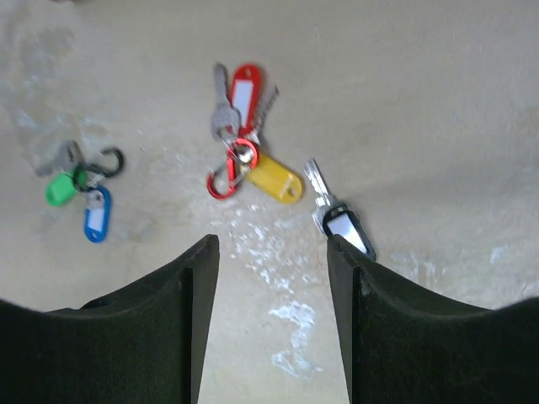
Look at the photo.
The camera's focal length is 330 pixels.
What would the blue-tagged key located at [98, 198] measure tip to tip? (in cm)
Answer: About 4.9 cm
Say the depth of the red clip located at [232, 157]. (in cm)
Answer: About 23.1 cm
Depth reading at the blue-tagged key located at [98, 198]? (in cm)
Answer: About 27.1 cm
